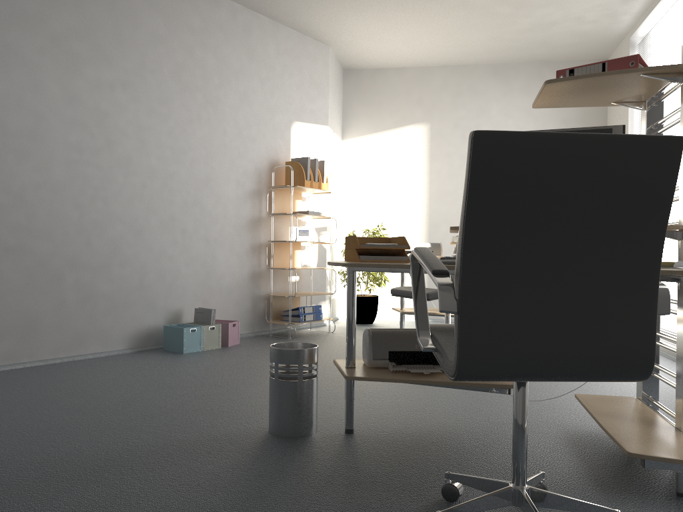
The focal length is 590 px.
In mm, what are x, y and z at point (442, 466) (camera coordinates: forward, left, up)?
(2144, -366, -763)

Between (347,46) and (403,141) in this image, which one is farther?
(403,141)

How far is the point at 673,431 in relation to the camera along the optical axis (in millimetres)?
2149

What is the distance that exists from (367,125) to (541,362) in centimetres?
593

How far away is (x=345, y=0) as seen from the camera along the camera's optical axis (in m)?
5.18

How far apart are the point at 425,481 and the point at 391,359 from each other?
63cm

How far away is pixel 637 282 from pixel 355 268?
1262 mm

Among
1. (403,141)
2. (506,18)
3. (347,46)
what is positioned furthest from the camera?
(403,141)

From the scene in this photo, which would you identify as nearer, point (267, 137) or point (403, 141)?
point (267, 137)

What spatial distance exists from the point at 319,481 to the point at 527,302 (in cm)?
101

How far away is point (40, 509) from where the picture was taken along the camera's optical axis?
1739 millimetres

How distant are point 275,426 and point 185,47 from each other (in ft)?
11.6

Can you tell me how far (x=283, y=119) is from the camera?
18.9 ft

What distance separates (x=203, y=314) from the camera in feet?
15.5

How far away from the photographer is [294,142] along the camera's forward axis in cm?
590

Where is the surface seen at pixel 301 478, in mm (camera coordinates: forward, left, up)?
(2006, 137, -755)

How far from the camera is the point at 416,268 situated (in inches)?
70.8

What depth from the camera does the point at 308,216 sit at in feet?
18.4

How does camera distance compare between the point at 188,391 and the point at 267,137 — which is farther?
the point at 267,137

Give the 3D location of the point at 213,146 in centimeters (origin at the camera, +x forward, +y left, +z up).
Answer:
(508, 110, 94)

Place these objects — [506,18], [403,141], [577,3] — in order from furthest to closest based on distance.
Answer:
[403,141]
[506,18]
[577,3]

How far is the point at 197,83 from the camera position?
4935mm

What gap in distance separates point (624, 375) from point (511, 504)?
1.62 ft
